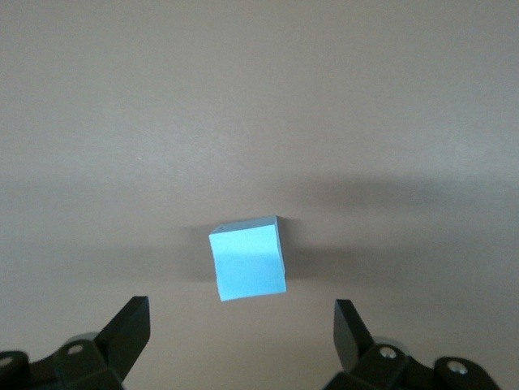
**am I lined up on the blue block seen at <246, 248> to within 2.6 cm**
yes

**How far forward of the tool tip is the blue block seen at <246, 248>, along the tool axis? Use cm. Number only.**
10.8

